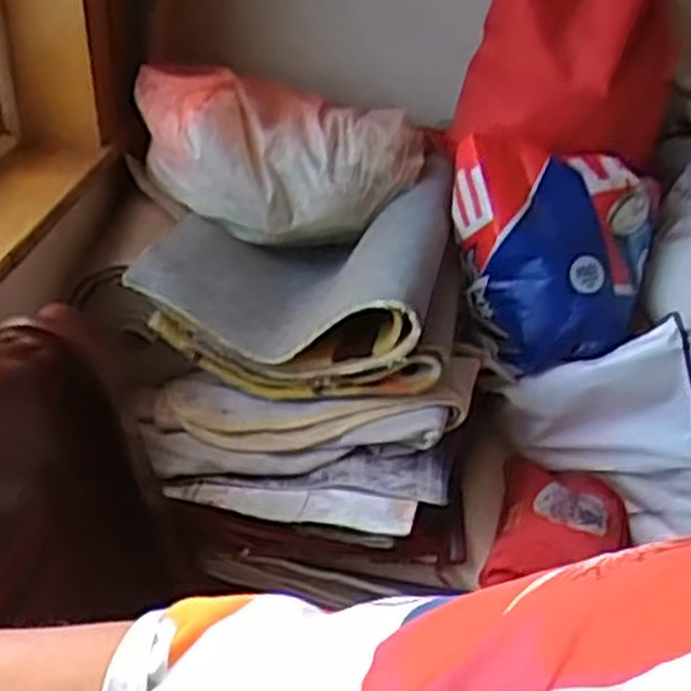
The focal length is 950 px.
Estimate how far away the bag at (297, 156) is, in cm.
111.7
